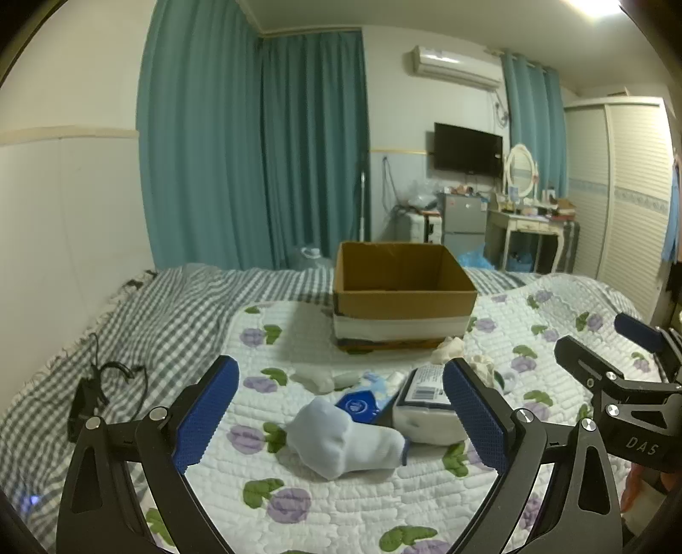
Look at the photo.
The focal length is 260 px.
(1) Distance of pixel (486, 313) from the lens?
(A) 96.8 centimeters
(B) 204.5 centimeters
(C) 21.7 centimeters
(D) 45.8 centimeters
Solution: D
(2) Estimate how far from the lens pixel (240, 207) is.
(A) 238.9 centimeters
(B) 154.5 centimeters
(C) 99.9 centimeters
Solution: B
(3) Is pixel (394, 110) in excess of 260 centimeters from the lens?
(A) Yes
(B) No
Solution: B
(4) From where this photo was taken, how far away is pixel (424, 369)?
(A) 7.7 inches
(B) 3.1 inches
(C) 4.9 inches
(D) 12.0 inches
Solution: D
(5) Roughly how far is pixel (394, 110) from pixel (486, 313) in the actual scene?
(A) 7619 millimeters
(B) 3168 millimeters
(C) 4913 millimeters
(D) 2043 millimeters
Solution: D
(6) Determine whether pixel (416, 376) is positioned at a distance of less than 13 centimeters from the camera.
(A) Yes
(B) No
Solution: B
